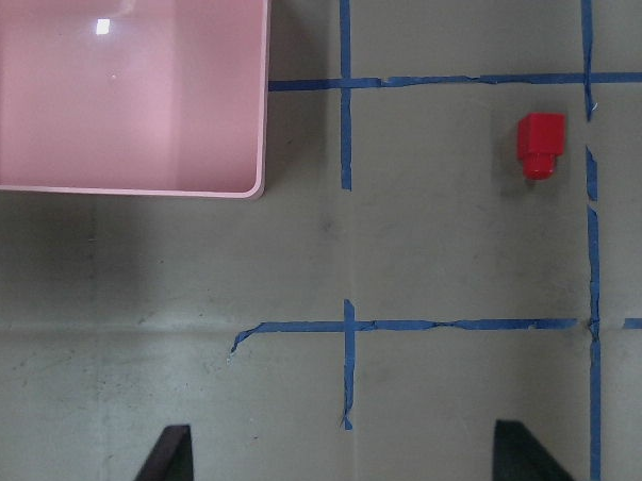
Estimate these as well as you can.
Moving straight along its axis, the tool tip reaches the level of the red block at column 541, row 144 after 0.307 m.
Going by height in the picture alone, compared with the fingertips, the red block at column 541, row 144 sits higher.
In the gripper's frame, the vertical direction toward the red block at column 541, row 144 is up.
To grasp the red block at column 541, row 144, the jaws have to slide right.
